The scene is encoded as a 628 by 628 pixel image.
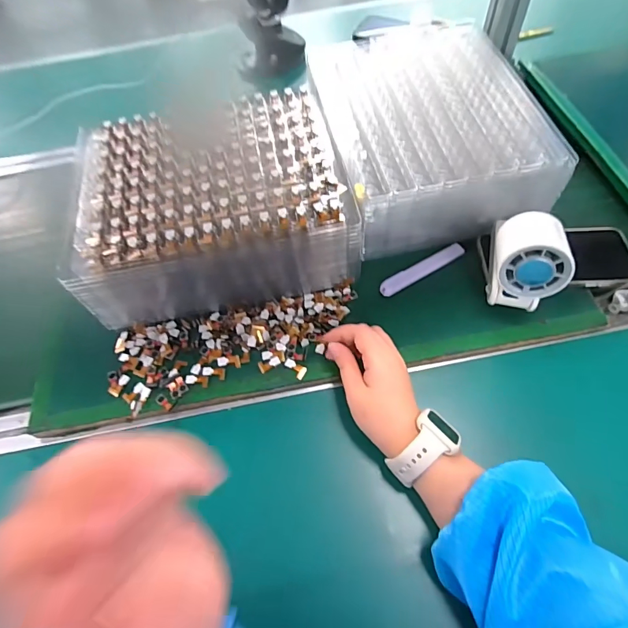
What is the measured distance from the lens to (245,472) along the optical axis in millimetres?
407

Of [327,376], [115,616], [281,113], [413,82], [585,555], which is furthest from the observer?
[413,82]

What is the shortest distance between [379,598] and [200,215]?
380mm

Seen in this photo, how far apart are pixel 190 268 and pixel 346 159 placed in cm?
21.3

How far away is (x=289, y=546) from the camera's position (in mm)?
385

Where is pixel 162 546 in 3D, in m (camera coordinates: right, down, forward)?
(-0.062, 0.095, 0.169)

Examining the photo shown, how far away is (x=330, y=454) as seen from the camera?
0.41m

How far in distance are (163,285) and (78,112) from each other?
188.2cm

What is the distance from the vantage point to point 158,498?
5.34 inches

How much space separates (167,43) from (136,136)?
1894 mm

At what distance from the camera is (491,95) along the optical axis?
19.16 inches

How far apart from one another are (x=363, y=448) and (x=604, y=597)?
199 millimetres

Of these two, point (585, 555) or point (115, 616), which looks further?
point (585, 555)

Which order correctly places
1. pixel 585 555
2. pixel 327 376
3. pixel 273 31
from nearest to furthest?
1. pixel 585 555
2. pixel 327 376
3. pixel 273 31

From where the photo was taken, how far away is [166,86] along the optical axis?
2006mm

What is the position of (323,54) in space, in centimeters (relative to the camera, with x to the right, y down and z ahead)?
(1.3, -35.2, 55.7)

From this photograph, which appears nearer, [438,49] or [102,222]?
[102,222]

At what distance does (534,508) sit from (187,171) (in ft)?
1.40

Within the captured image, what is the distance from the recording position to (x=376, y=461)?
1.282 feet

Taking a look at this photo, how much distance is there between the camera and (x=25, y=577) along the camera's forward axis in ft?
0.41

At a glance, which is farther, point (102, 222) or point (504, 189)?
point (504, 189)

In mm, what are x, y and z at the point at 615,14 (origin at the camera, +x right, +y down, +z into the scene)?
(900, -895, 1227)

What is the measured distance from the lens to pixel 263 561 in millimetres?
382
